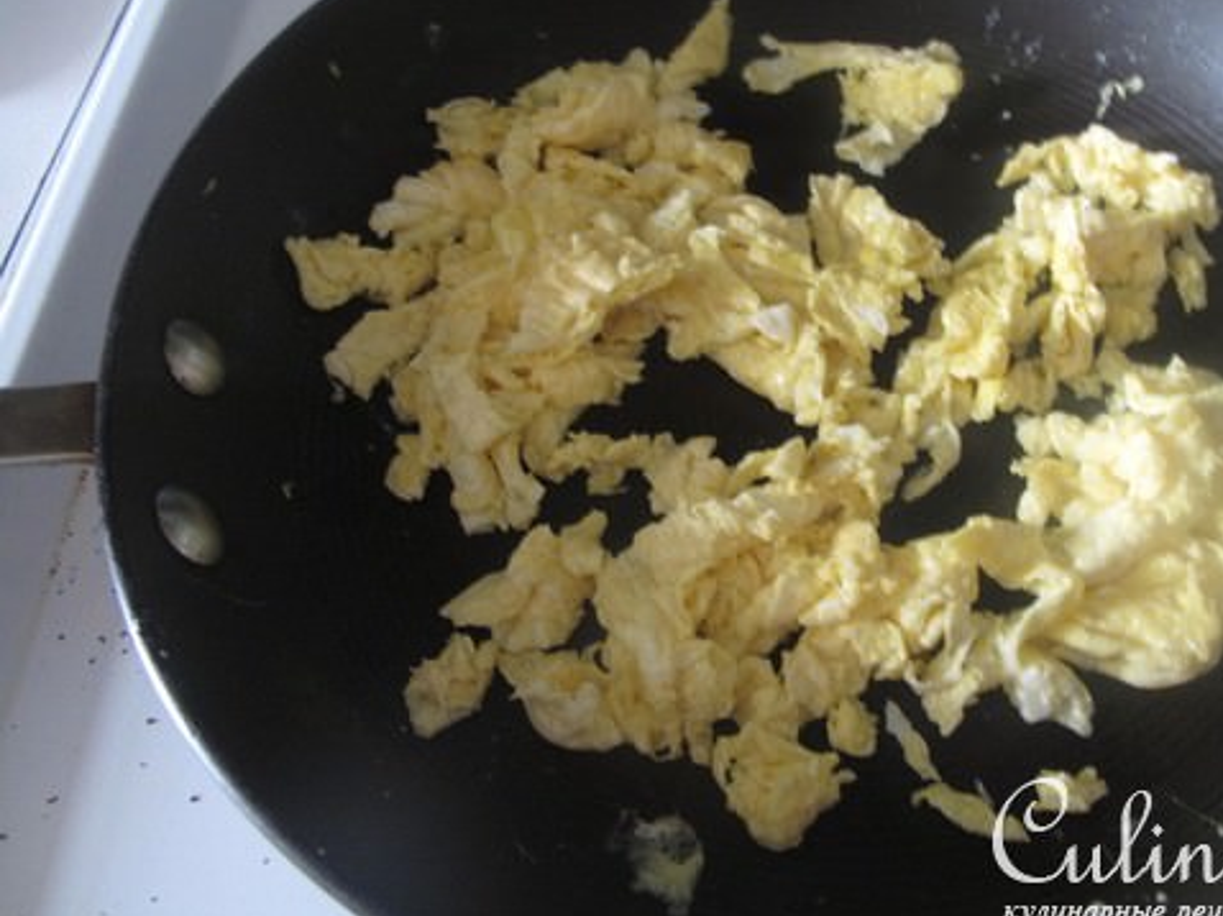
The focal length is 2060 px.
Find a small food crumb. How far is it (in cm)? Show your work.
Location: (663, 860)
Edges: (648, 820), (686, 914)
Span in pixels = √((686 − 648)² + (914 − 820)²) = 101 px
Actual span ≈ 1.8 cm
Depth = focal length × actual span / span in pixels = 2060 × 1.8 / 101 = 36.7 cm
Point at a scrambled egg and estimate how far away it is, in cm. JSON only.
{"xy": [802, 513], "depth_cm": 38.4}
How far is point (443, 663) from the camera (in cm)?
37.0
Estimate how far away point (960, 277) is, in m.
0.419
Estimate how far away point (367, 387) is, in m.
0.402
